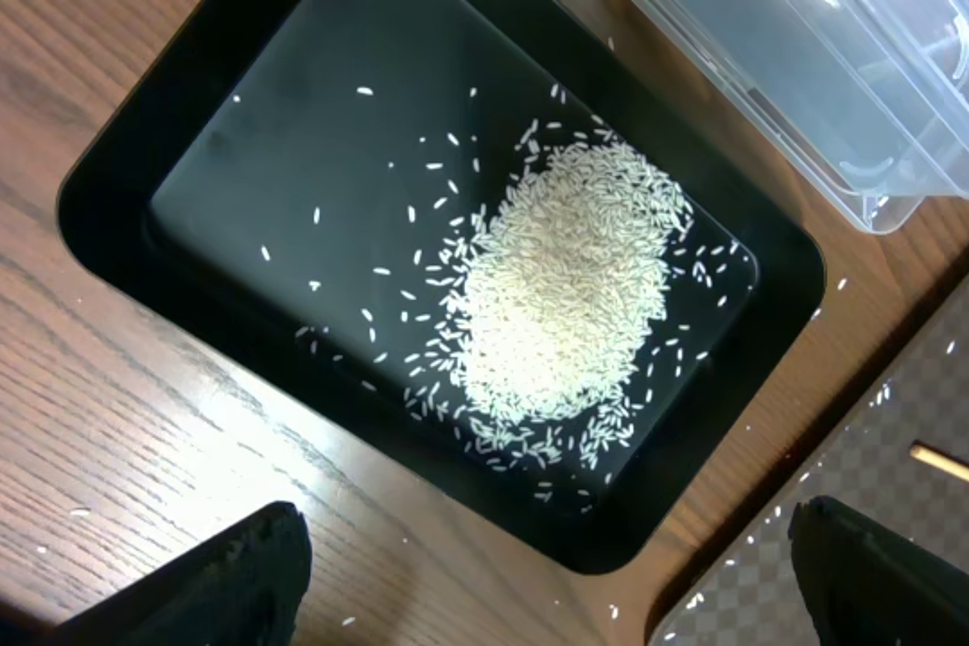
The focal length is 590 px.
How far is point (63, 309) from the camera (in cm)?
24.3
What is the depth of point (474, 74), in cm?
26.2
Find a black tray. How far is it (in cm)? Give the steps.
Position in the image: (244, 140)
Edges: (173, 43), (748, 403)
Size in the image = sqrt((748 - 173)^2 + (403 - 43)^2) = 678 px
Actual size: about 27.5 cm
Distance = focal length * actual size / size in the image = 590 * 27.5 / 678 = 23.9 cm
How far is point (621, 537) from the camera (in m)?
0.280
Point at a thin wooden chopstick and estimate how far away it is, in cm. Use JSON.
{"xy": [934, 458], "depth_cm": 34.4}
